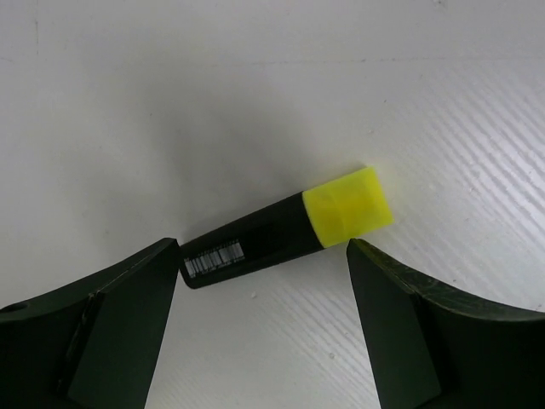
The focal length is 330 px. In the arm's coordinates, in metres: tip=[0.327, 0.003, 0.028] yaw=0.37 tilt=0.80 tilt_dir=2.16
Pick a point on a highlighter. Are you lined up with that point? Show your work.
Highlighter: at (256, 243)
Where the gripper would land if lowered straight down: (263, 244)
Error right in the image ≈ -0.003 m
Error up in the image ≈ 0.001 m
Image right, in the arm's axes = (cos(yaw), sin(yaw)) = (cos(0.37), sin(0.37)) = (0.932, 0.362)
Image up, in the arm's axes = (-sin(yaw), cos(yaw)) = (-0.362, 0.932)
Move = error right * image right + error up * image up = -0.003 * (0.932, 0.362) + 0.001 * (-0.362, 0.932) = (-0.003, 0.000) m
Goal = tip + move = (0.327, 0.003) + (-0.003, 0.000) = (0.324, 0.003) m
Distance to move = sqrt((-0.003)^2 + 0.000^2) = 0.003 m
Lined up (within 0.02 m)? 0.003 < 0.02, so yes
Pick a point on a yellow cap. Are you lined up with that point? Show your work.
Yellow cap: at (349, 205)
Where the gripper would land if lowered straight down: (263, 244)
Error right in the image ≈ 0.038 m
Error up in the image ≈ 0.018 m
Image right, in the arm's axes = (cos(yaw), sin(yaw)) = (cos(0.37), sin(0.37)) = (0.932, 0.362)
Image up, in the arm's axes = (-sin(yaw), cos(yaw)) = (-0.362, 0.932)
Move = error right * image right + error up * image up = 0.038 * (0.932, 0.362) + 0.018 * (-0.362, 0.932) = (0.029, 0.031) m
Goal = tip + move = (0.327, 0.003) + (0.029, 0.031) = (0.356, 0.034) m
Distance to move = sqrt(0.029^2 + 0.031^2) = 0.042 m
Lined up (within 0.02 m)? 0.042 >= 0.02, so no
